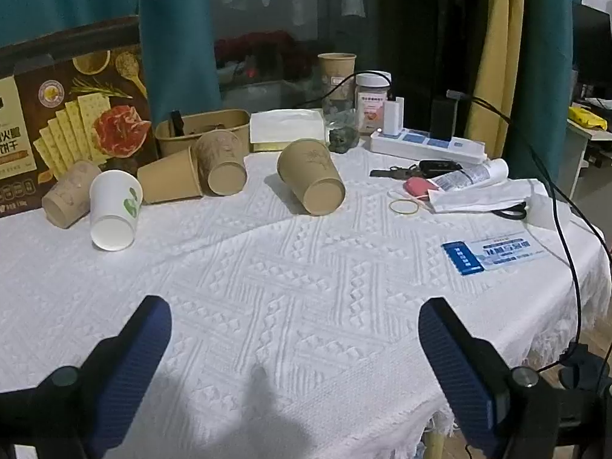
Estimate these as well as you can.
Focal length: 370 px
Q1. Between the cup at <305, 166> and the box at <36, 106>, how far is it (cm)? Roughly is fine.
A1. 40 cm

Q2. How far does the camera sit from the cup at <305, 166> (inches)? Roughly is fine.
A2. 18 in

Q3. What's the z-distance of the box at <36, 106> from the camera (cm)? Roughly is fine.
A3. 43 cm

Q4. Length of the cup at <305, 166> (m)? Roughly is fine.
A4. 0.10 m

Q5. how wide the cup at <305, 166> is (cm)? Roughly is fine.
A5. 6 cm

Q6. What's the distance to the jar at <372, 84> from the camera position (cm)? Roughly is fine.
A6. 63 cm

